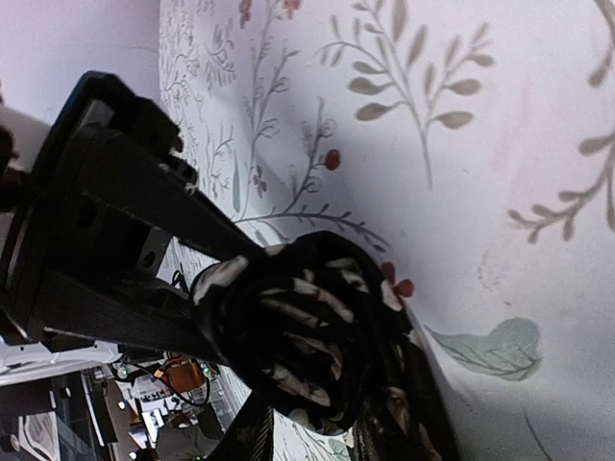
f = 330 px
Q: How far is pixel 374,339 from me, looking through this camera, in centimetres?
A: 7.8 centimetres
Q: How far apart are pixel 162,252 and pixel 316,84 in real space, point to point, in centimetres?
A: 9.7 centimetres
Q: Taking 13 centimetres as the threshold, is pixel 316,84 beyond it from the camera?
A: nope
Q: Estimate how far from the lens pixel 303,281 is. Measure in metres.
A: 0.075 metres
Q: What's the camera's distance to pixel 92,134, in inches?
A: 3.1 inches
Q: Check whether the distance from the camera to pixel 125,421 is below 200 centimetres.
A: nope
